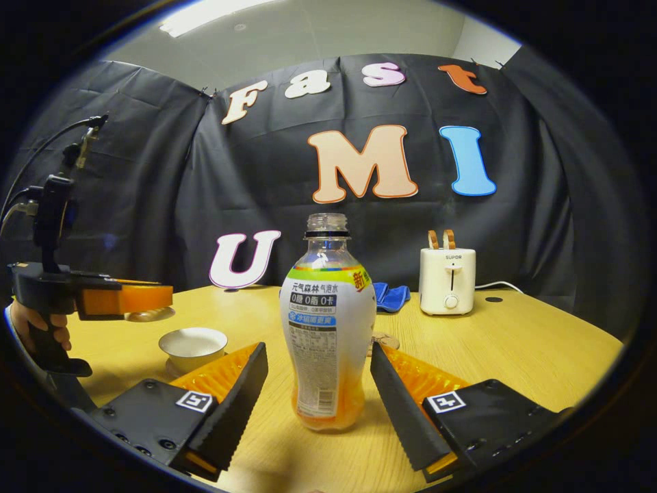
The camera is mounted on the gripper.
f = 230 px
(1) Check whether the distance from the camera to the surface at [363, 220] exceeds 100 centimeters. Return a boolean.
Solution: False
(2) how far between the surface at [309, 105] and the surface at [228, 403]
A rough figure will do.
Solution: 108 centimeters
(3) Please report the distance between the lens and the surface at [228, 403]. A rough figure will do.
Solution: 7 centimeters
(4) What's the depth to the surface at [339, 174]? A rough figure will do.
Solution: 78 centimeters
